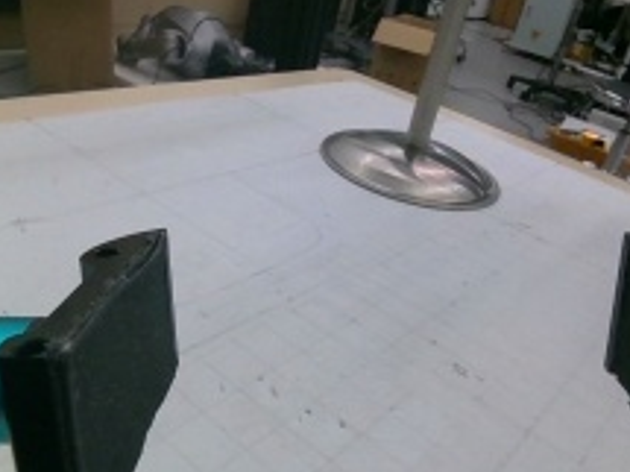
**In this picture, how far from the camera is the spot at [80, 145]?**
approx. 42.9 centimeters

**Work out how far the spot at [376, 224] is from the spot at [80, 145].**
approx. 20.5 centimeters

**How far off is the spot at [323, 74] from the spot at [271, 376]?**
approx. 56.0 centimeters

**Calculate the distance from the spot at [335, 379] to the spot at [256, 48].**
approx. 299.2 centimeters

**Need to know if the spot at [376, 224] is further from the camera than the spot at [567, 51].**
no

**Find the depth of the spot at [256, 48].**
approx. 308.5 centimeters

